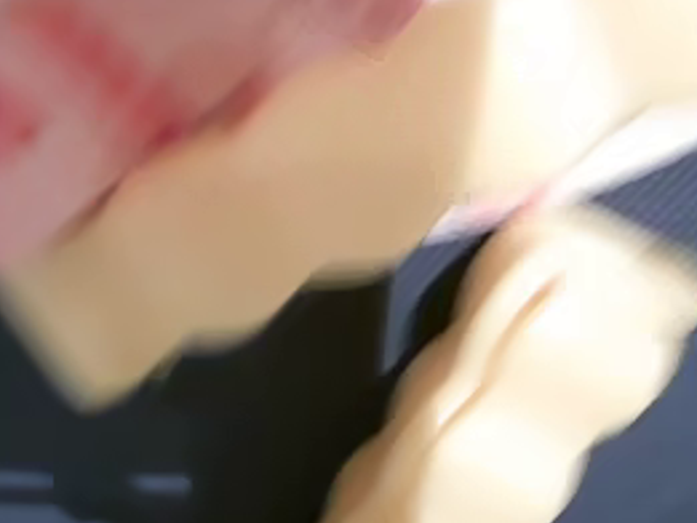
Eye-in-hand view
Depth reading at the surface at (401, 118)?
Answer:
10.6 cm
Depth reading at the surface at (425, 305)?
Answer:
11.8 cm
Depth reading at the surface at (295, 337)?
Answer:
12.3 cm
